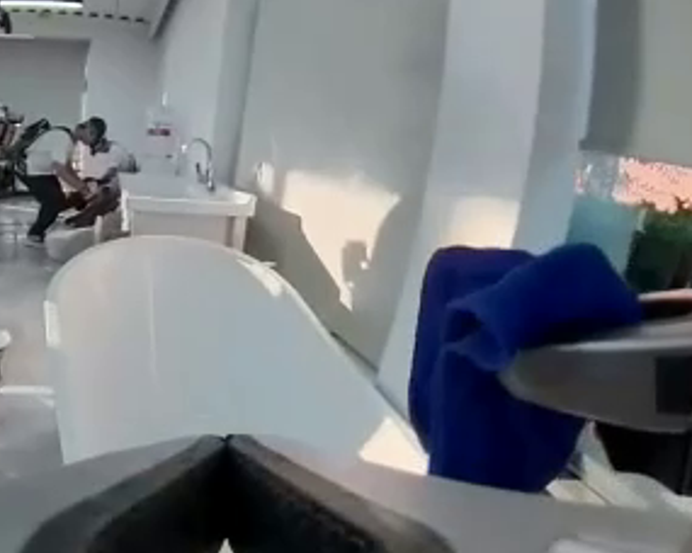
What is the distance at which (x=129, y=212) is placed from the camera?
3.759 feet

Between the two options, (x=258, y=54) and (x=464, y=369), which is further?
(x=258, y=54)

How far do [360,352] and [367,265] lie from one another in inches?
10.60

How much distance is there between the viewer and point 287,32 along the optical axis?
1.535m

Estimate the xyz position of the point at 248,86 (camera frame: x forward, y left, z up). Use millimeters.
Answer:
(1921, 510, 1112)

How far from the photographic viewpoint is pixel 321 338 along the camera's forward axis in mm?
958

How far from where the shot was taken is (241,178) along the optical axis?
1965mm

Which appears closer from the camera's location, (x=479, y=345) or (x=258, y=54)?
(x=479, y=345)

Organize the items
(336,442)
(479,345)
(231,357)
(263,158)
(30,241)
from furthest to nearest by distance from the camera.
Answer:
(30,241), (263,158), (231,357), (336,442), (479,345)

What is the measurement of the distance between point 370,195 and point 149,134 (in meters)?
2.460

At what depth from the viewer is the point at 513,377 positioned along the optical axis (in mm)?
137

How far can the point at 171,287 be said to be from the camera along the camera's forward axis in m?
1.077

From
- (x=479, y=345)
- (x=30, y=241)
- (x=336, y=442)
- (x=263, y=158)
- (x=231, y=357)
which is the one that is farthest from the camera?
(x=30, y=241)

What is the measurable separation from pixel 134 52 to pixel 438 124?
4.623m

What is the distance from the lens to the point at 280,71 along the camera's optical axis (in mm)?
1589

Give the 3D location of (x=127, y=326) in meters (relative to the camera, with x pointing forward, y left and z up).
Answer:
(0.952, 0.639, -0.156)

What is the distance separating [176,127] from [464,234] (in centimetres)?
283.1

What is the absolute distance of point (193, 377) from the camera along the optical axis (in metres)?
1.046

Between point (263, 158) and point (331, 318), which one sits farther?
point (263, 158)

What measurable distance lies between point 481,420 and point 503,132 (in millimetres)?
576

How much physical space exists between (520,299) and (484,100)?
24.13 inches

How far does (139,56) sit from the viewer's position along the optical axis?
3.598 metres

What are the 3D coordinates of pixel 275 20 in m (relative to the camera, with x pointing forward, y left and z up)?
(1.630, 0.287, 1.314)
